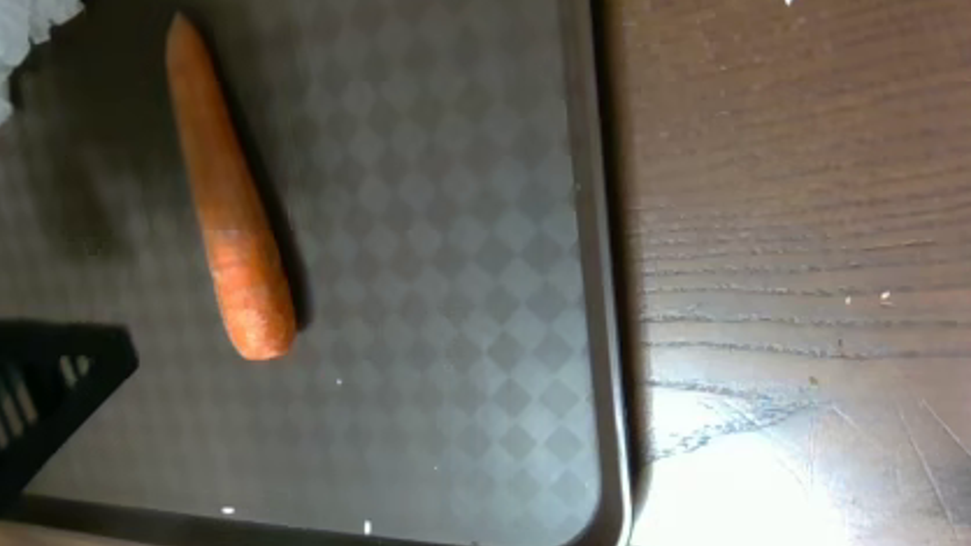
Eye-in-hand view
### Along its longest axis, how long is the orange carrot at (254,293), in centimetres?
13.7

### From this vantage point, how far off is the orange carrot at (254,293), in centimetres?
29.6

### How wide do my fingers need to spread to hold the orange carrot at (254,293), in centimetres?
2.3

